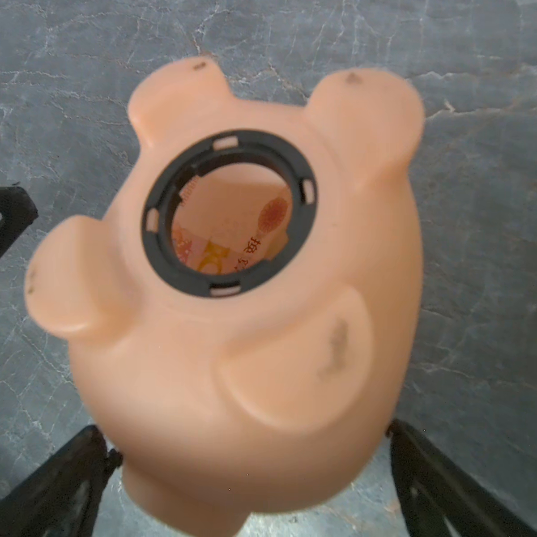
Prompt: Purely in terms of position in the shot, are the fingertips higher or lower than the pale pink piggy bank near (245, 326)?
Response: lower

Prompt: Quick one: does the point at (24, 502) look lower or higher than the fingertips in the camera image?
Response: lower

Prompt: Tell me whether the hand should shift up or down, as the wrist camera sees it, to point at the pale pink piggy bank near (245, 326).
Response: up

